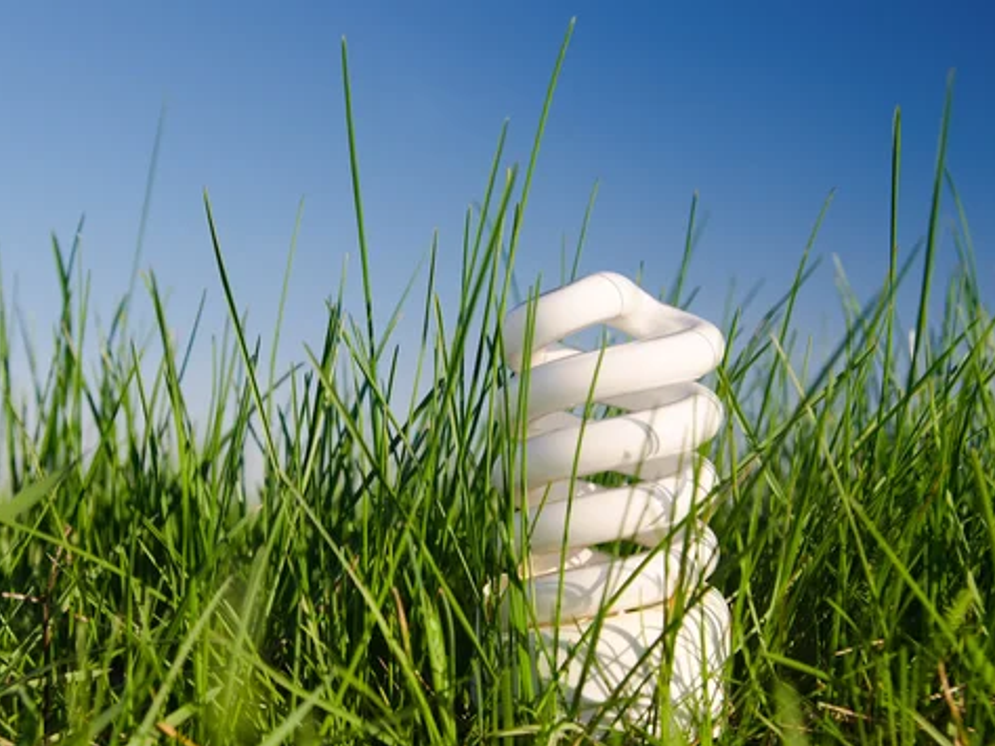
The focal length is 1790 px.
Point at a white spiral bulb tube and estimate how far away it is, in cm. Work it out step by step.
Location: (639, 509)
Edge pixels: (597, 274), (643, 723)
Apparent size = √((643 − 597)² + (723 − 274)²) = 451 px
Actual size ≈ 11.3 cm
Depth = focal length × actual size ÷ apparent size = 1790 × 11.3 ÷ 451 = 44.8 cm
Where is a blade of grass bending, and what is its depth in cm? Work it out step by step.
Location: (933, 242)
Edge pixels: (899, 436), (954, 74)
Apparent size = √((954 − 899)² + (436 − 74)²) = 366 px
Actual size ≈ 8.7 cm
Depth = focal length × actual size ÷ apparent size = 1790 × 8.7 ÷ 366 = 42.5 cm
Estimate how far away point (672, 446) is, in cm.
44.5
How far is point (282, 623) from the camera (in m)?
0.478
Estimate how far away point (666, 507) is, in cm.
45.1
